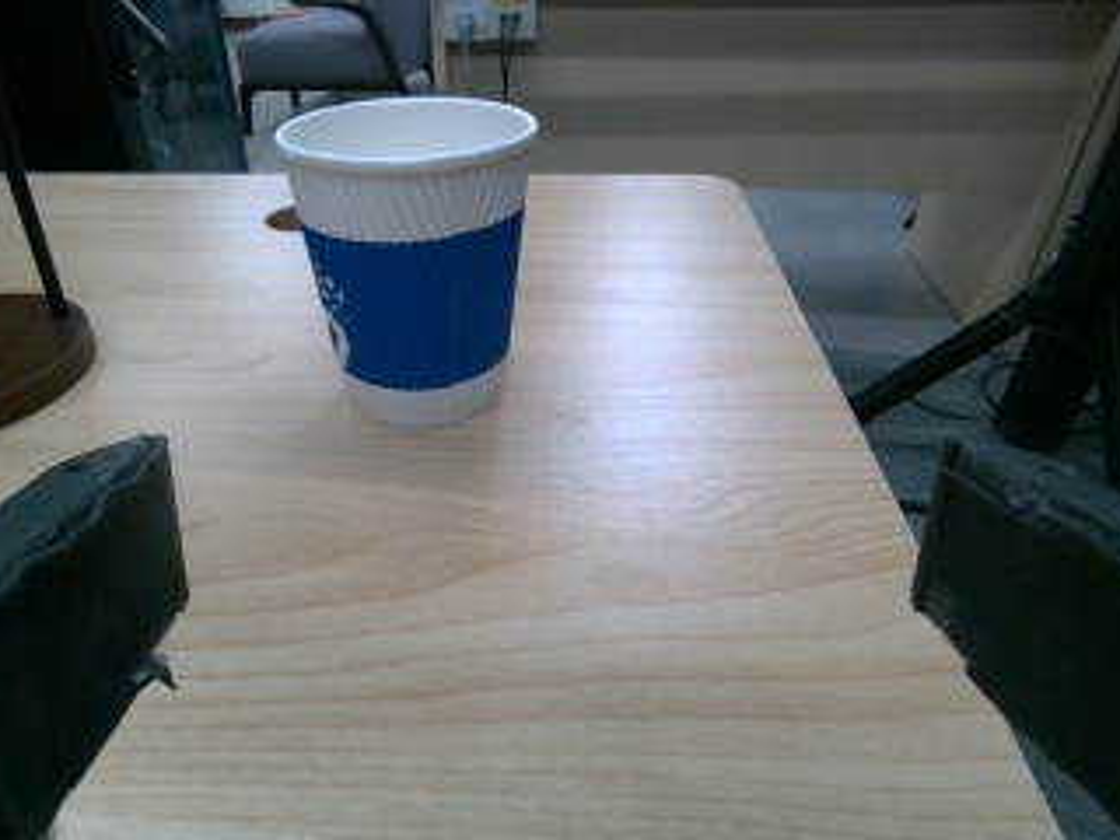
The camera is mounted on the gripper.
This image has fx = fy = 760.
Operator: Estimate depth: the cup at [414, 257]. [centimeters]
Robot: 21.7 cm
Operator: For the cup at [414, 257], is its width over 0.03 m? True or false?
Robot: true
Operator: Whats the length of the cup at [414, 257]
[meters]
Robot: 0.111 m
